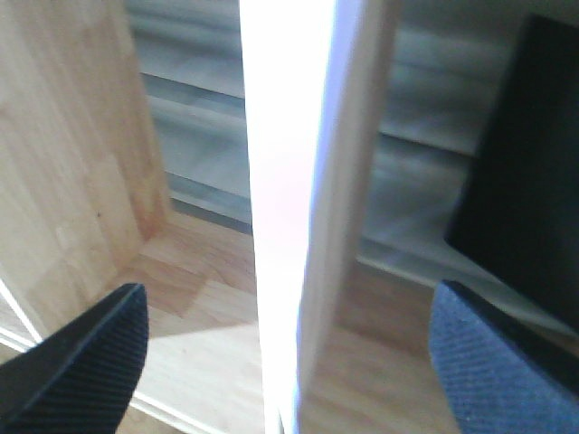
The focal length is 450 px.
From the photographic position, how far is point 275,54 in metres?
0.135

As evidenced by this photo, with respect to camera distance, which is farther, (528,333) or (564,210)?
(564,210)

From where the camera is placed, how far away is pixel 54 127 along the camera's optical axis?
50.5cm

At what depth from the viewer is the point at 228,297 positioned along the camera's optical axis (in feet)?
2.147

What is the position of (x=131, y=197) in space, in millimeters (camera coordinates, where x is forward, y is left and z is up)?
(668, 235, 6)

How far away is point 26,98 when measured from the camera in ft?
1.519

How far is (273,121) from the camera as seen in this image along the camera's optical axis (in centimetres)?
15.2

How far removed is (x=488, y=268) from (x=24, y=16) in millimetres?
577

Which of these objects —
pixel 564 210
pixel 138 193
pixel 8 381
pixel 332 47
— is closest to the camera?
pixel 8 381

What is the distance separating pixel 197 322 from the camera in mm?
627

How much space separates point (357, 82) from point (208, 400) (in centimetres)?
47.1

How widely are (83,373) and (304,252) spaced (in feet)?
0.429

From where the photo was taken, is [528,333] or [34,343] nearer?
[528,333]

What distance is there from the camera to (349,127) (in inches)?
8.81

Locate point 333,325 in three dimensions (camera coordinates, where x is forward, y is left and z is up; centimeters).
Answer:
(61.2, -5.9, -16.9)

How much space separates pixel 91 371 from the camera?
0.083 metres

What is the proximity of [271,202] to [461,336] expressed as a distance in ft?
0.324

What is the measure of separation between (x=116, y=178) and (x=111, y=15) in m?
0.209

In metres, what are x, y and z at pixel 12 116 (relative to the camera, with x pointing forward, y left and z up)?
(0.453, 0.278, 0.086)

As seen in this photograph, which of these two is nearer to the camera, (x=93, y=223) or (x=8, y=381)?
(x=8, y=381)

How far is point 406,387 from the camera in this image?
0.550 m

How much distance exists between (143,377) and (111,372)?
517 millimetres

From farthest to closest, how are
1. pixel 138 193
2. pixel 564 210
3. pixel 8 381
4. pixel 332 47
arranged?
pixel 138 193 > pixel 564 210 > pixel 332 47 > pixel 8 381
